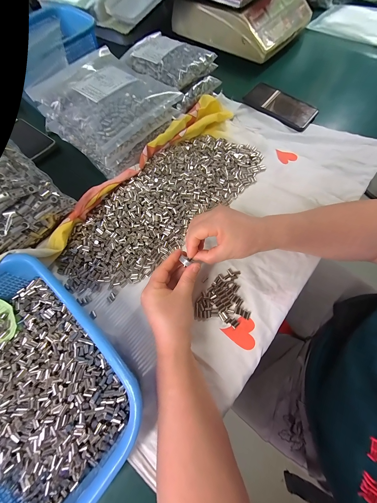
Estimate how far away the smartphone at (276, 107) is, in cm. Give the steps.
Edge pixels: (249, 91), (311, 122)
True span parallel to the image plane ≈ 16.2 cm
Span in the image = √((311 - 249)² + (122 - 91)²) = 69 px
Focal length ≈ 180 px
Distance = focal length · true span / span in the image = 180 · 16.2 / 69 = 42.3 cm
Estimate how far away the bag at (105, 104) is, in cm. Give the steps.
Edge pixels: (37, 84), (134, 163)
True span parallel to the image plane ≈ 24.7 cm
Span in the image = √((134 - 37)² + (163 - 84)²) = 125 px
Distance = focal length · true span / span in the image = 180 · 24.7 / 125 = 35.6 cm
